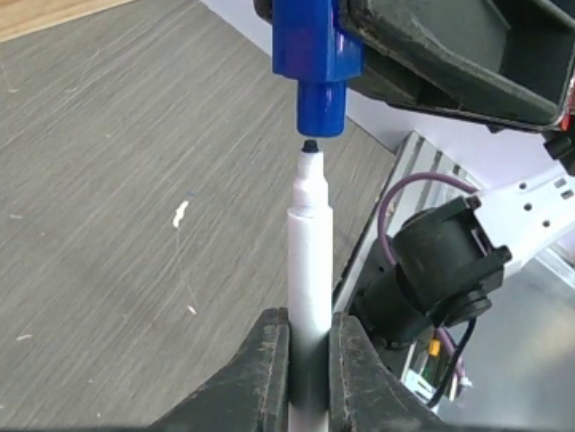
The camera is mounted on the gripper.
From the viewpoint of this photo, point (298, 303) is 5.1 in away.
The extra depth of point (397, 126) over point (39, 236) is 13.6 in.
The Euclidean distance from point (198, 349) to point (492, 252) measures 9.1 in.
Taking depth into account, point (298, 303) and point (445, 405) are 18.9 in apart.
